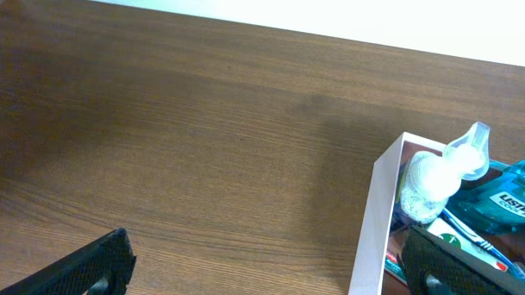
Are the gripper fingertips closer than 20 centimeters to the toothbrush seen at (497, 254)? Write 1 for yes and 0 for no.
0
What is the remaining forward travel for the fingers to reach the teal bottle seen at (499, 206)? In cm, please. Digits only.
18.6
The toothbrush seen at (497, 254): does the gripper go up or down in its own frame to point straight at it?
down
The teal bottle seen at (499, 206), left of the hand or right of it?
right
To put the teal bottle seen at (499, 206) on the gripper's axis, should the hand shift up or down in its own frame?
down
